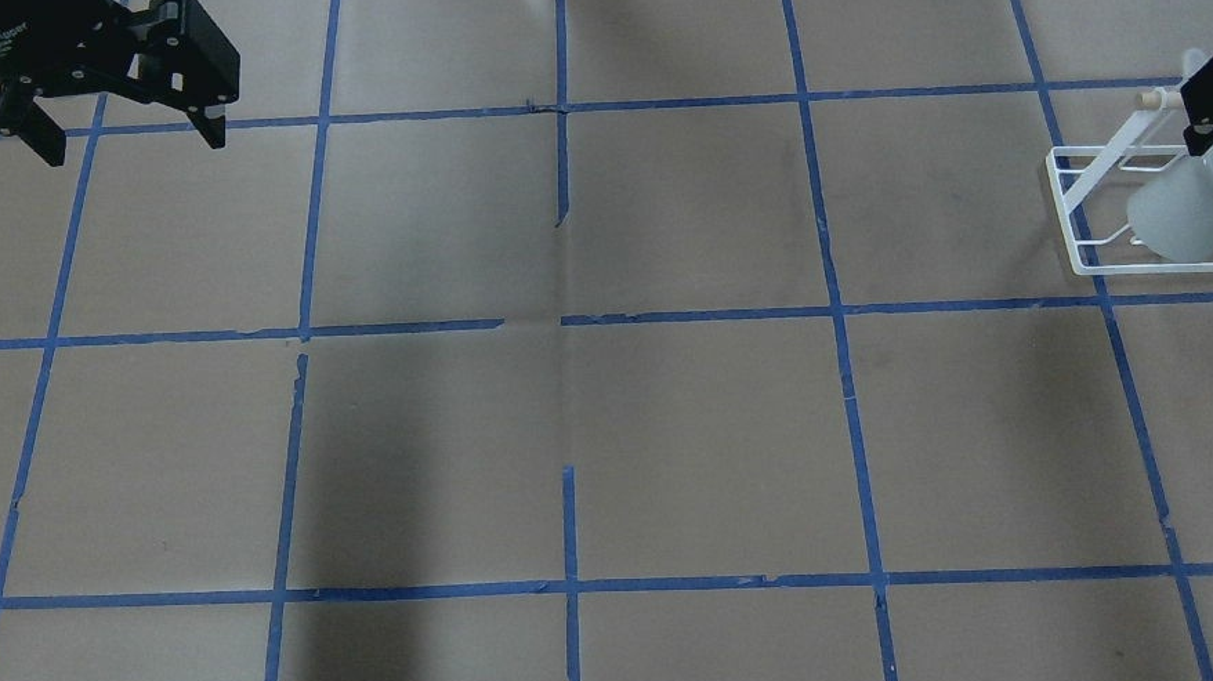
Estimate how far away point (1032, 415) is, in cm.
82.7
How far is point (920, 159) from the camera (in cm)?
93.9
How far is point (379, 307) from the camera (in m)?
0.899
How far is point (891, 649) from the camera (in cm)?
75.2
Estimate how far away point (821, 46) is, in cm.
99.5
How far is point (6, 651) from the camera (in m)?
0.789
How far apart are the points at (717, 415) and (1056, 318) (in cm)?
31.9
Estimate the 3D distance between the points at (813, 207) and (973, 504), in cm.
30.4
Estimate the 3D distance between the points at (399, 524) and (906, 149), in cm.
59.9
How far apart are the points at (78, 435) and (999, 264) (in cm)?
84.9
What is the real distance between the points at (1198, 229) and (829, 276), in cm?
28.5
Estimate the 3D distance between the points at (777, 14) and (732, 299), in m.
0.341
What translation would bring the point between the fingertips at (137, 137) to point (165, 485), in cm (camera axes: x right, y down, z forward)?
-10.0, 24.1, 29.4
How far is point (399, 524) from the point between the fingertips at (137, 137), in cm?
39.8
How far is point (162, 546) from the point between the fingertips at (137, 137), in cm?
41.0
